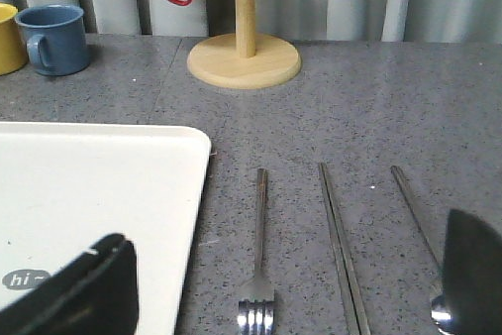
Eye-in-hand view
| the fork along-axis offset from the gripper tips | 163mm |
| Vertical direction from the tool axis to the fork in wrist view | down |
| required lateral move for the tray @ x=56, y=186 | left |
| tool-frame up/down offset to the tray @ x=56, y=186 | down: 124mm |
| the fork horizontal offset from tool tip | left: 24mm |
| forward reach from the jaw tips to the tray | 284mm |
